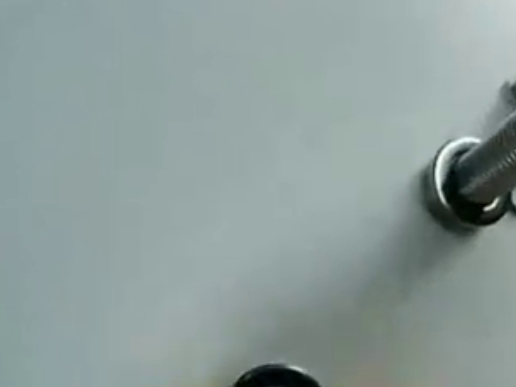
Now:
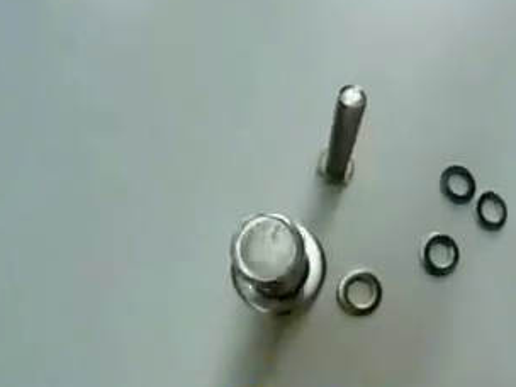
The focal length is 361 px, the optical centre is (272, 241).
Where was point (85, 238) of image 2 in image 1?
[253, 47]
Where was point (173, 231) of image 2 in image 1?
[355, 75]
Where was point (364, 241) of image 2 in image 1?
hidden
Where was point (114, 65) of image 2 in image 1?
out of view
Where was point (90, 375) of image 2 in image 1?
[197, 177]
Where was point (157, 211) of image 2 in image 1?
[342, 53]
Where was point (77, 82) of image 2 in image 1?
out of view
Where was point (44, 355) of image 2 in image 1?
[142, 142]
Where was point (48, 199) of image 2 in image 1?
[218, 5]
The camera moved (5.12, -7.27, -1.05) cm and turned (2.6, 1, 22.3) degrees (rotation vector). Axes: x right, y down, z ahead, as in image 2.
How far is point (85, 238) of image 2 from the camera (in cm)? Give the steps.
In image 1: (253, 47)
Lens distortion: too large to triangulate
Depth by eye ≈ 16.7 cm
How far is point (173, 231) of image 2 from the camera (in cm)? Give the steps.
In image 1: (355, 75)
Lens distortion: too large to triangulate
Depth by eye ≈ 16.4 cm
